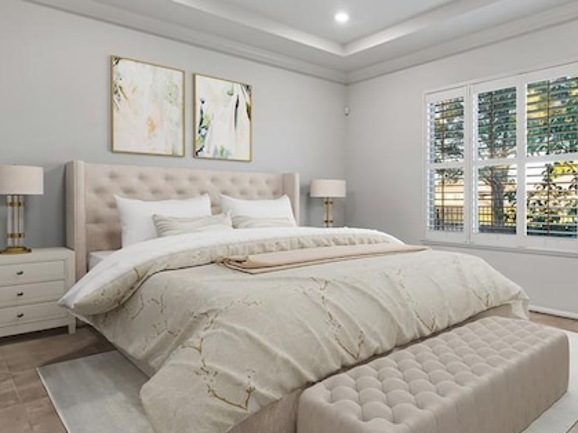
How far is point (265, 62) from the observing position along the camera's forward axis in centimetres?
487

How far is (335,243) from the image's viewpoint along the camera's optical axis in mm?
3024

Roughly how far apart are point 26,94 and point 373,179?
3522 millimetres

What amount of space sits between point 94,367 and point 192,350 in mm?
1481

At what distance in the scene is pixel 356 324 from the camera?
72.2 inches

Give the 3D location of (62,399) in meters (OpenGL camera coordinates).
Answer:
(-1.12, -0.92, -2.37)

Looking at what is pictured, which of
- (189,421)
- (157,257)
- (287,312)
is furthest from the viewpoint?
(157,257)

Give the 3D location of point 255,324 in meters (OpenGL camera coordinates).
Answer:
(-0.12, -0.40, -1.65)

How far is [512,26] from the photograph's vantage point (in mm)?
3720

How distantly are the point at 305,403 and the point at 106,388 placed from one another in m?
1.40

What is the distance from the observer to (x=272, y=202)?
4.39m

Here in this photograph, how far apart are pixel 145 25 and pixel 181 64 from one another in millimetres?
440

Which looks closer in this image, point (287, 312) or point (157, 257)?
point (287, 312)

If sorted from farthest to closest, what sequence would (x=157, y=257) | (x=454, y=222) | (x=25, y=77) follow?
(x=454, y=222) > (x=25, y=77) > (x=157, y=257)

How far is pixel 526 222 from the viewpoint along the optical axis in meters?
3.76

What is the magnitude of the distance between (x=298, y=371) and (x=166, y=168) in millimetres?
2962

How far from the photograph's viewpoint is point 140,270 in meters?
2.36

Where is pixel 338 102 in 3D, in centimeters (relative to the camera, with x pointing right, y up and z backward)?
(67, 149, -557)

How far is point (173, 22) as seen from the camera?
4.12 meters

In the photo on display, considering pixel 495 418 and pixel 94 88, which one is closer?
pixel 495 418

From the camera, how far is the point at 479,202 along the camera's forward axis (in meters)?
4.16

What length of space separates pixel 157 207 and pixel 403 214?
2673mm

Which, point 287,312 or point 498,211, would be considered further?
point 498,211
